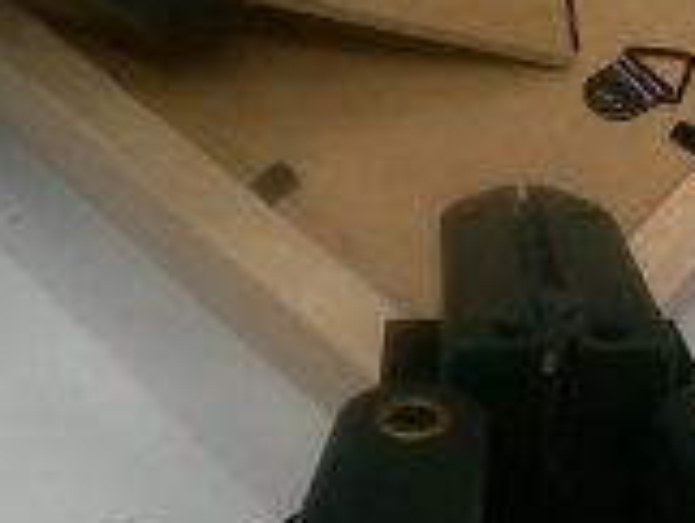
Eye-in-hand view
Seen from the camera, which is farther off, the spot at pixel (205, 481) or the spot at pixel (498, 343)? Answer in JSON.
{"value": "spot at pixel (205, 481)"}
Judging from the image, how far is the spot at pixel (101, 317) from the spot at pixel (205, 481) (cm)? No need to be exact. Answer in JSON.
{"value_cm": 3}
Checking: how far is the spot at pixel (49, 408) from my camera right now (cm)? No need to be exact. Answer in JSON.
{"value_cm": 14}
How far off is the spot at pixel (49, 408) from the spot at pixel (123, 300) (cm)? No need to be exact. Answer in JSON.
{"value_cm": 2}
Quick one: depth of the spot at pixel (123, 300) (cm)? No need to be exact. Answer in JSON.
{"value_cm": 15}
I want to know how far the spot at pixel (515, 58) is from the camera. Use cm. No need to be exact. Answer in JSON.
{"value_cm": 14}
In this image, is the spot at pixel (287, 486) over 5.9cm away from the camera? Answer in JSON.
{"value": true}
